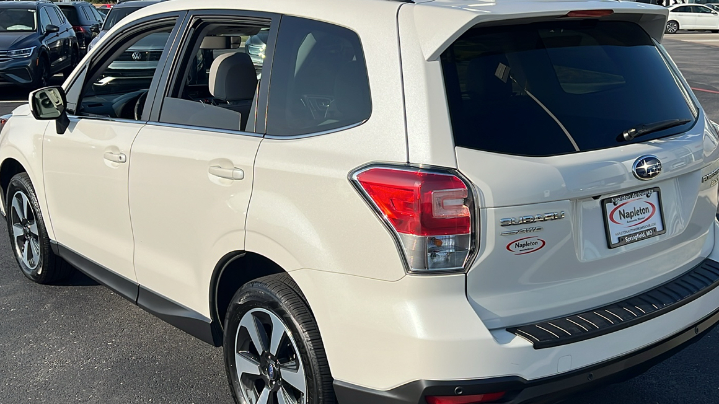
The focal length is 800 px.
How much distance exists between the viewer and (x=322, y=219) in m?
2.68

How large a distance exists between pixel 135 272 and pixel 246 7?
4.62 ft

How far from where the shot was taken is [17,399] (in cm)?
363

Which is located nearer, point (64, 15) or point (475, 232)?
point (475, 232)

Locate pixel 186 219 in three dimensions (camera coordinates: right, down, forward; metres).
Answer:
(-0.73, 0.07, 3.35)

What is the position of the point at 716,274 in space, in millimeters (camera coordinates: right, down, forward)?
(1441, 294, 3211)

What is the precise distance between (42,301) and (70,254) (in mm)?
539

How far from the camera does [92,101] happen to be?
14.3 feet

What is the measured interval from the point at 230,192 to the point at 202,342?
1.47m

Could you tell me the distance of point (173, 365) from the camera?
13.0 feet

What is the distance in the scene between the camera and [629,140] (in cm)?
286

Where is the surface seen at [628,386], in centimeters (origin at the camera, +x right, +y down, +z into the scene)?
(127, 87, 373)

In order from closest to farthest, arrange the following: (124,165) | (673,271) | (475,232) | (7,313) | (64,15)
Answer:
1. (475,232)
2. (673,271)
3. (124,165)
4. (7,313)
5. (64,15)

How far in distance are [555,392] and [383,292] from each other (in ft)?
2.16

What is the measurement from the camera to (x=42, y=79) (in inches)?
610

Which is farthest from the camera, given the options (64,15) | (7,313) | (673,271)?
(64,15)

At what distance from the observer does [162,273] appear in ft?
12.0

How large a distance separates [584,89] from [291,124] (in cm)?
109

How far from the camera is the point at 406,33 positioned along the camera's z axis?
2.64m

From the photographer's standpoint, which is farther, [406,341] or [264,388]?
[264,388]

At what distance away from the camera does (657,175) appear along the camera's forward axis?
2.86 m

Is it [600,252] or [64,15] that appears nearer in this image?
[600,252]

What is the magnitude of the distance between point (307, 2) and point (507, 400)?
1.62 m
